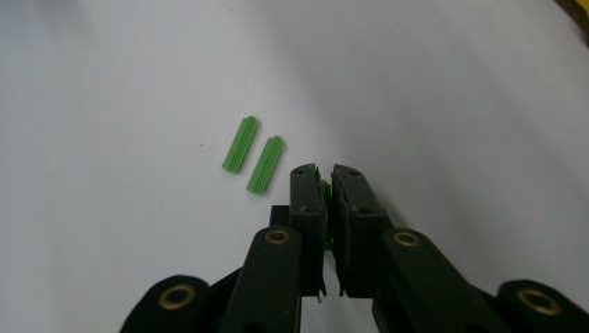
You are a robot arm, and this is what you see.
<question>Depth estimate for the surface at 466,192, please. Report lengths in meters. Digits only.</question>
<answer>0.118</answer>
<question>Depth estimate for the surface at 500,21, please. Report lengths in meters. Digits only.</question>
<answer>0.140</answer>
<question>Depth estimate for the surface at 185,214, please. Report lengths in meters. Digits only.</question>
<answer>0.124</answer>
